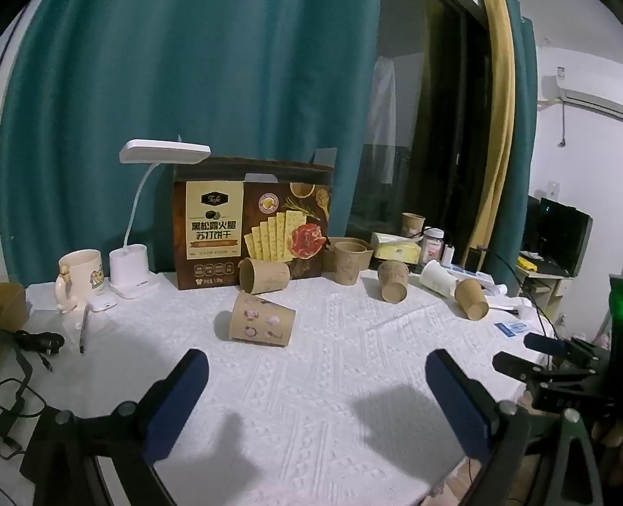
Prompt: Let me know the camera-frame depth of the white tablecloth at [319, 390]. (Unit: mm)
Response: Approximately 293 millimeters.

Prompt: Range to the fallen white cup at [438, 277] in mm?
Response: Approximately 578 millimeters.

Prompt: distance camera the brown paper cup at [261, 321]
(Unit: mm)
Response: Approximately 343 millimeters.

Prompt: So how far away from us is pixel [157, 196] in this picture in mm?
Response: Approximately 506 millimeters.

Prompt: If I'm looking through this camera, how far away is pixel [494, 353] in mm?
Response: Approximately 373 millimeters.

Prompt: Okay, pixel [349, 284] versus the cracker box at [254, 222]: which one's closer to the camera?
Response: The cracker box at [254, 222].

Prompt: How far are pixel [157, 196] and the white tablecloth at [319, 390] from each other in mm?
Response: Approximately 503 millimeters.

